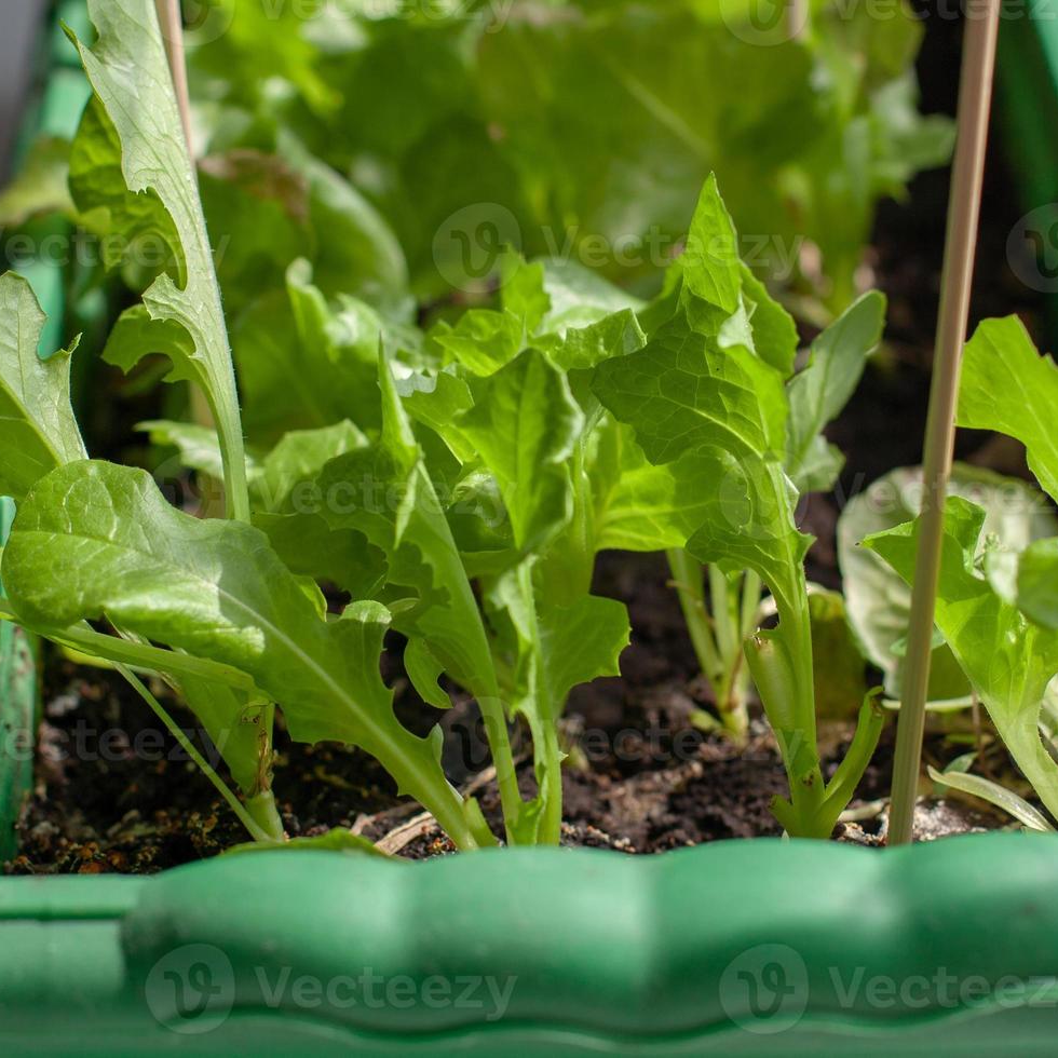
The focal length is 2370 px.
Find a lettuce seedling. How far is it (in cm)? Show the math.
Location: (754, 465)
Endpoints: (706, 185), (825, 837)
Size in pixels = √((825 − 706)² + (837 − 185)²) = 663 px
Actual size ≈ 10.3 cm
Depth = focal length × actual size ÷ size in pixels = 2370 × 10.3 ÷ 663 = 36.8 cm
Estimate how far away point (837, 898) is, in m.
0.310
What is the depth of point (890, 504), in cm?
43.6
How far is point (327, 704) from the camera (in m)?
0.358
